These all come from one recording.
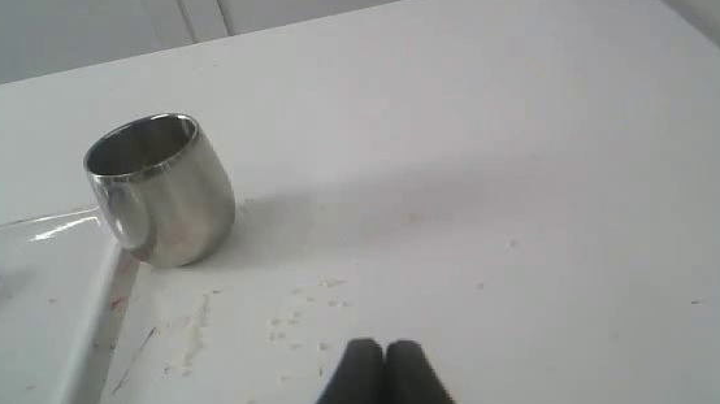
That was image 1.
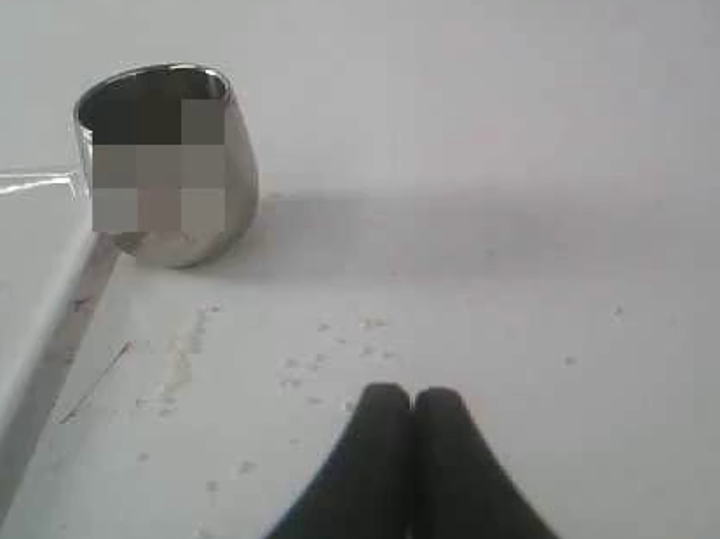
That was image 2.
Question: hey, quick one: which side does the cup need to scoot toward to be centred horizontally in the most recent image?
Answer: right

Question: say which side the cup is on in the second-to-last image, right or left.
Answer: left

